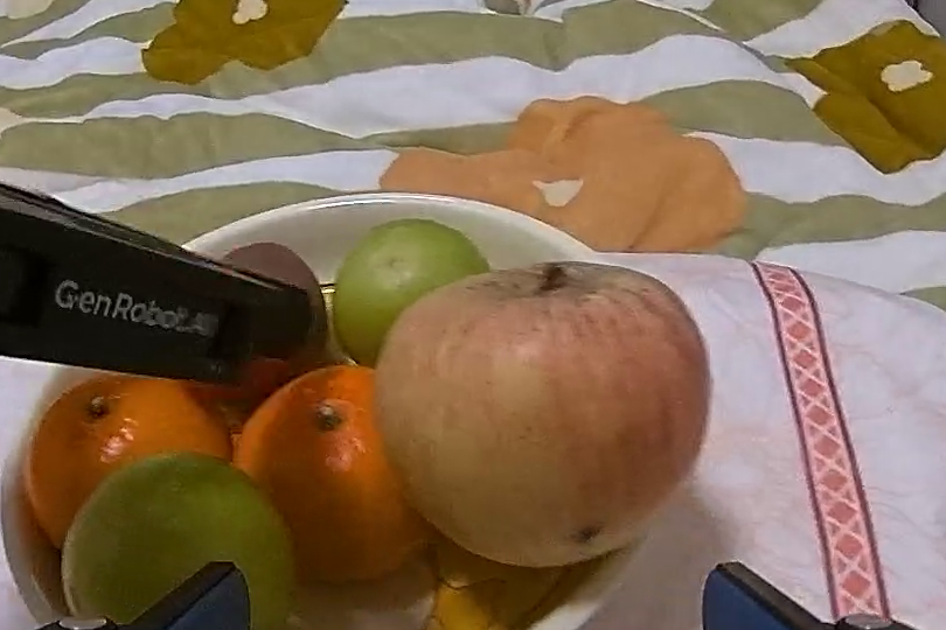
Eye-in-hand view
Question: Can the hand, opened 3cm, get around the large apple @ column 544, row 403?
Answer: No.

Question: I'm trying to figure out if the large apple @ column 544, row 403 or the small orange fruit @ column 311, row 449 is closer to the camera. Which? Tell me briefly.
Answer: The large apple is the nearer one.

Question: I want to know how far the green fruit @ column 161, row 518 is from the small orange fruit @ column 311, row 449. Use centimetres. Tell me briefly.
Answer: Straight line: 5.0cm.

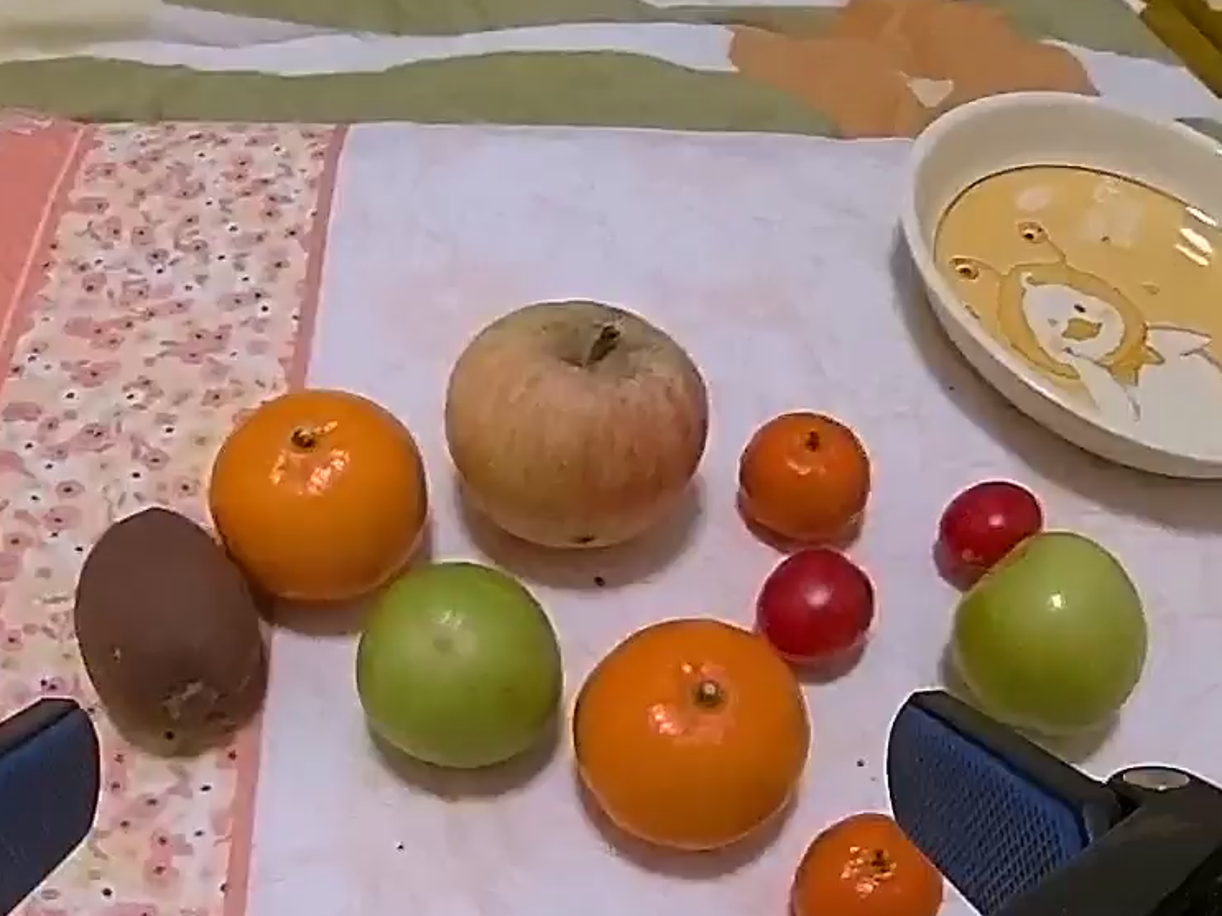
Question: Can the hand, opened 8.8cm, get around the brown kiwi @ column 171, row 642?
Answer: Yes.

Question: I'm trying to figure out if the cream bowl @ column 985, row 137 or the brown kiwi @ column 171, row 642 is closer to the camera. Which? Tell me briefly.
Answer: The brown kiwi is the nearer one.

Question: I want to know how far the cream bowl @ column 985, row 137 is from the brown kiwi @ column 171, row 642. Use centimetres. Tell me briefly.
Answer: Straight line: 36.1cm.

